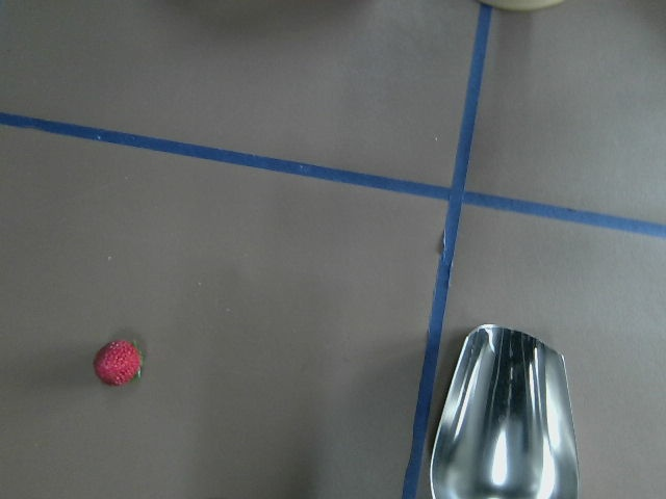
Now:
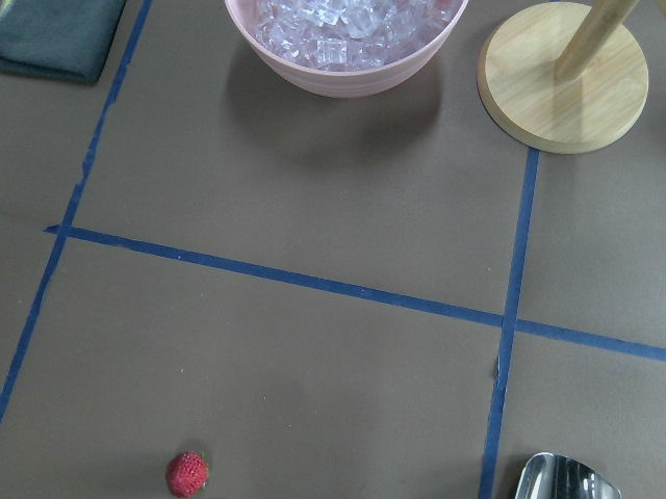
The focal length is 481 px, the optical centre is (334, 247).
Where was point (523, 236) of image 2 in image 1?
[473, 103]
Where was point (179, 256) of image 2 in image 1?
[98, 137]
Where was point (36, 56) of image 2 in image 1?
out of view
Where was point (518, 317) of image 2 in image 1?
[466, 189]
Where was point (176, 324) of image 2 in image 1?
[99, 211]
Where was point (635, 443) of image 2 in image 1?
[582, 311]
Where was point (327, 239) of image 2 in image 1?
[260, 113]
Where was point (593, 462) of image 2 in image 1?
[538, 331]
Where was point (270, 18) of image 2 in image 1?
out of view
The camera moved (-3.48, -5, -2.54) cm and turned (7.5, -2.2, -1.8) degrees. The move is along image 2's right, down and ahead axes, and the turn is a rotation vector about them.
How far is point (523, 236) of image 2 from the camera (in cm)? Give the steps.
Match in image 1: (473, 103)
Lens distortion: small
With the camera's turn undone = (473, 103) rotated by (-7.5, 2.2, 1.8) degrees = (492, 173)
Shift in y = 173 − 236 = -63 px
Pixels from centre = 173 − 247 = -74 px
Depth = (focal length × move down − pixels from centre × move ahead) / shift = (481 × (-5) − (-74) × (-2.54)) / (-63) = (-2405 − 187.96) / (-63) = -2592.96 / (-63) = 41.2 cm
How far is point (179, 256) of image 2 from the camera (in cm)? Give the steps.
Match in image 1: (98, 137)
Lens distortion: small
With the camera's turn undone = (98, 137) rotated by (-7.5, 2.2, 1.8) degrees = (128, 196)
Shift in y = 196 − 256 = -60 px
Pixels from centre = 196 − 247 = -51 px
Depth = (focal length × move down − pixels from centre × move ahead) / shift = (481 × (-5) − (-51) × (-2.54)) / (-60) = (-2405 − 129.54) / (-60) = -2534.54 / (-60) = 42.2 cm
